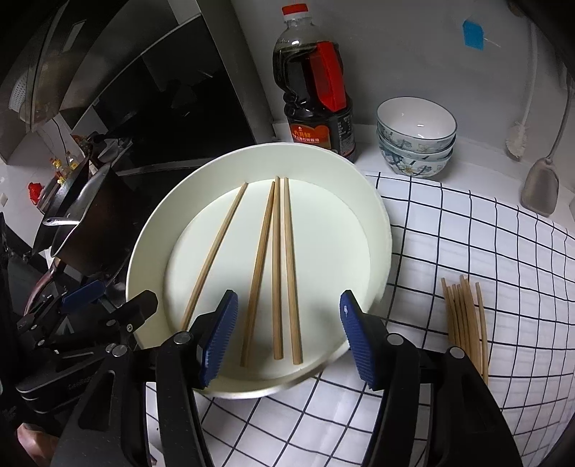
If I drew a straight line from the point at (x=226, y=301) to the point at (x=423, y=89), how long would it be (m)? Tell me briefly.
The distance of the point at (x=226, y=301) from the point at (x=423, y=89) is about 0.382 m.
How far is the point at (x=107, y=261) from me, looking through this camera (m)? Tell me briefly.
The depth of the point at (x=107, y=261) is 0.255 m.
Can you tell how far the point at (x=143, y=171) is from the camera (m)? Tell me briefly.
The estimated depth of the point at (x=143, y=171) from the camera is 0.540 m.
Estimate the camera's range to the point at (x=193, y=263). Report lengths in m. Tell me briefly.
Looking through the camera, the point at (x=193, y=263) is about 0.268 m away.
